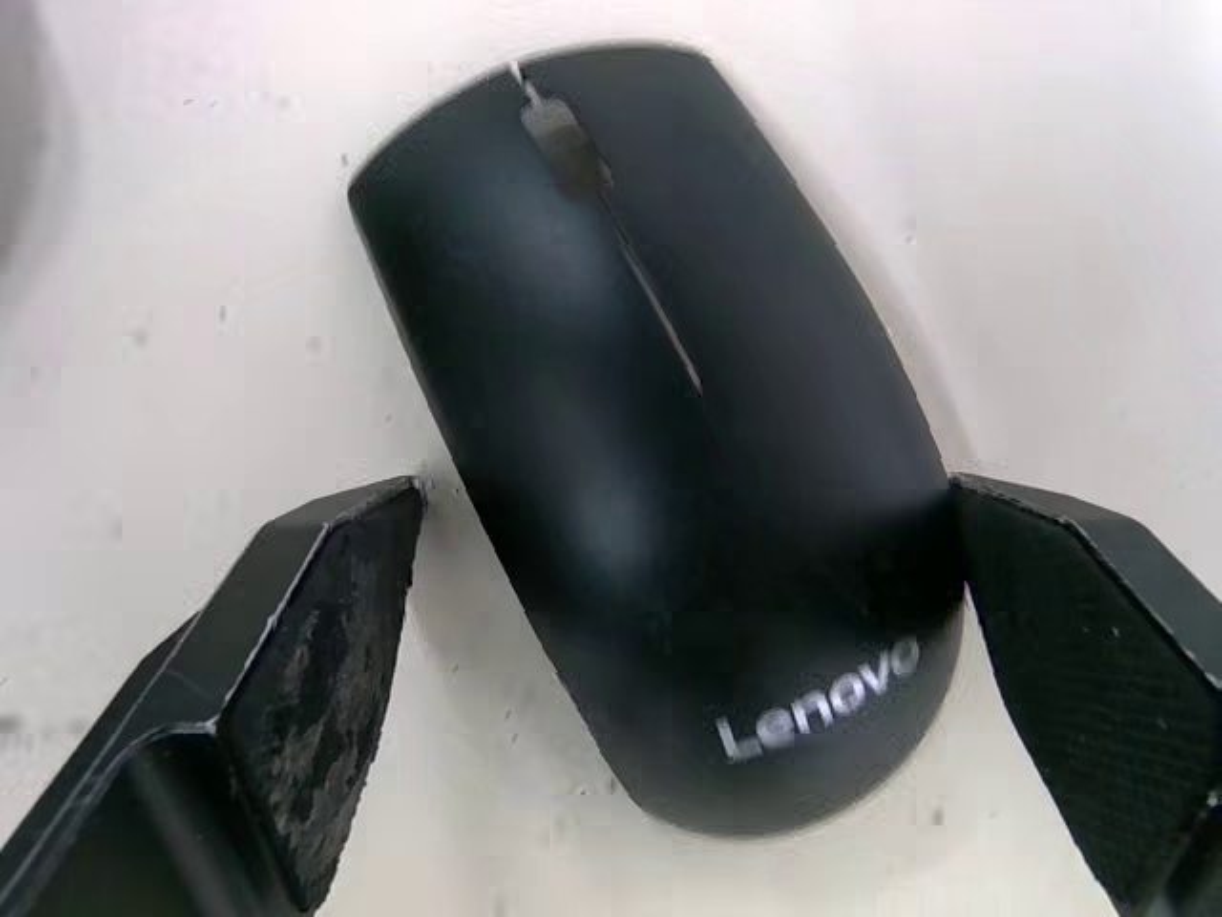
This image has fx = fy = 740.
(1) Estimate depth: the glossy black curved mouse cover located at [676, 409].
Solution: The estimated depth of the glossy black curved mouse cover located at [676, 409] from the camera is 9.0 centimeters.
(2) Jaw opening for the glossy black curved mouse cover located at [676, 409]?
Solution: The breadth of the glossy black curved mouse cover located at [676, 409] is about 5.9 centimeters.
